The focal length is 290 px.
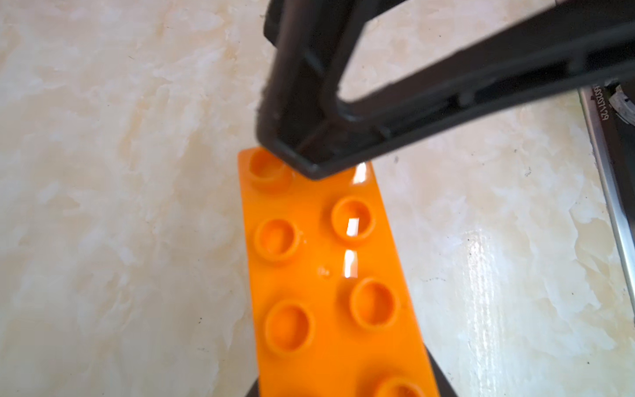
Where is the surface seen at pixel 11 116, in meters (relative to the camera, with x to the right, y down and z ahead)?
(-0.243, -0.063, 0.265)

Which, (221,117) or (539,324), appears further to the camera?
(221,117)

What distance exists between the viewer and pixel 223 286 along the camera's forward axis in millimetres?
201

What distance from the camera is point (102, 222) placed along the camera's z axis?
224mm

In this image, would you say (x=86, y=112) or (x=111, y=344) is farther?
(x=86, y=112)

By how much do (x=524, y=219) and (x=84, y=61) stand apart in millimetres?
382

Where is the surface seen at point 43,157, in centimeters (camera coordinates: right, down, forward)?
(-20.4, -3.0, 24.7)

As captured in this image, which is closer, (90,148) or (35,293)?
(35,293)

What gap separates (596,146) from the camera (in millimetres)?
207

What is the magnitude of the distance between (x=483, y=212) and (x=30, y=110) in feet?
1.195

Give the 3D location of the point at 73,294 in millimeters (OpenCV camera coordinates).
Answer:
(-152, 56, 209)

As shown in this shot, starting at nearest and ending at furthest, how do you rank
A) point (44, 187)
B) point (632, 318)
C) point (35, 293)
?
point (632, 318)
point (35, 293)
point (44, 187)

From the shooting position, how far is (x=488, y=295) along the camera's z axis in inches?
7.12

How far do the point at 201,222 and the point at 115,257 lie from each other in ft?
0.187

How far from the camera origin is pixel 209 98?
0.255 metres

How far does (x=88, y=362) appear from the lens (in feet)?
0.637

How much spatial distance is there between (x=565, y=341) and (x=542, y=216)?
7.5 cm

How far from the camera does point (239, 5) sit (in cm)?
29.1

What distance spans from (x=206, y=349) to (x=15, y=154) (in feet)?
0.683

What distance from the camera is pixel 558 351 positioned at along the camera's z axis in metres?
0.167

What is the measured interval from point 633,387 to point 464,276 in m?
0.108

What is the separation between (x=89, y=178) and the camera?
0.779 feet

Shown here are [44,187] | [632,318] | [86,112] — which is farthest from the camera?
[86,112]
